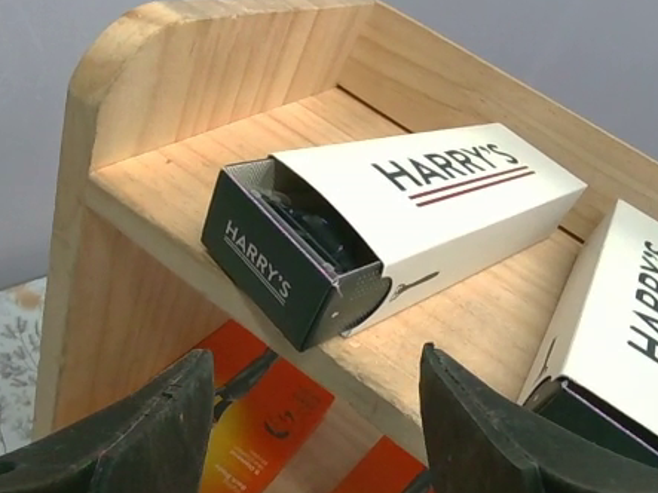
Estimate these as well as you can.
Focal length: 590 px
Suppose you tipped the photo onto its side so its top edge faced right. Which of the orange pack near [269, 407] or the top tier near [193, 86] would sit nearer the left edge?
A: the top tier
B: the orange pack
Answer: B
Suppose a hand presses on the camera-view left side of the top tier near [193, 86] and shoves it sideways; will the top tier near [193, 86] go away from the gripper or toward the gripper?
A: toward the gripper
B: away from the gripper
Answer: A
If the image were cropped to keep only x >= width / 2, would the top tier near [193, 86] be cut out?
A: yes
B: no
Answer: A
If the picture were flipped upside down, would the orange pack near [269, 407] be below the top tier near [193, 86]?
A: yes
B: no
Answer: B
